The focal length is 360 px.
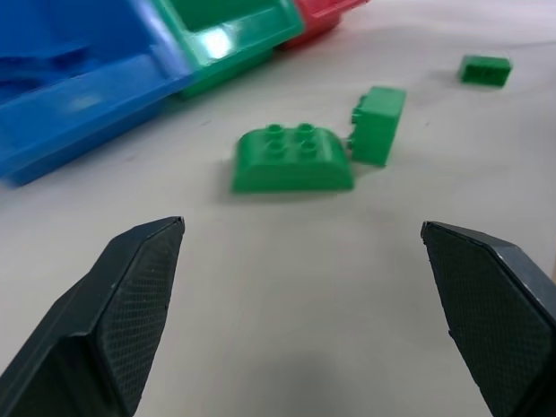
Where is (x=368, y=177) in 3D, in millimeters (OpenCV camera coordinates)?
(47, -17, 185)

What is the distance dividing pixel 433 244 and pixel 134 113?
18.2 cm

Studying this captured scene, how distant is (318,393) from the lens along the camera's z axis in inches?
4.00

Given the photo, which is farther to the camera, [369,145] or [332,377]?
[369,145]

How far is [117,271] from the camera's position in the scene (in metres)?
0.066

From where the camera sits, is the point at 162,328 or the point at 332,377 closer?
the point at 162,328

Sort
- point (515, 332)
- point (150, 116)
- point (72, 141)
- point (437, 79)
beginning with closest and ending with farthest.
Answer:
point (515, 332) < point (72, 141) < point (150, 116) < point (437, 79)

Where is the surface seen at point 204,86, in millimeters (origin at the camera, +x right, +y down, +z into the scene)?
(-53, -88, 254)

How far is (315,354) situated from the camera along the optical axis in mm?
113

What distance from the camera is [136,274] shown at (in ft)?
0.225

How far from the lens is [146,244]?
2.94 inches

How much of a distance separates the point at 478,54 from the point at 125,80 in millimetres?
292

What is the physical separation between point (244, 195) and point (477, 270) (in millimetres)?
118

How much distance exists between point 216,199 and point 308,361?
91mm

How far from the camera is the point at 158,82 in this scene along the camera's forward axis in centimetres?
19.5

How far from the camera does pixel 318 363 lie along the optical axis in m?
0.110

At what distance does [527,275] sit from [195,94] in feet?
0.775

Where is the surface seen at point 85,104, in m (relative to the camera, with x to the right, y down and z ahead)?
(-0.093, -0.050, 0.170)

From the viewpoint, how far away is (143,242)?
75 mm

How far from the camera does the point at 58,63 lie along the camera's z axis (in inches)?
9.50

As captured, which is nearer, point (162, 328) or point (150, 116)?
point (162, 328)

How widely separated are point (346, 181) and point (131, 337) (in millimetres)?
129

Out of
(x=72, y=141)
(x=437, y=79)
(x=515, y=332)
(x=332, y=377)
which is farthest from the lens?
(x=437, y=79)
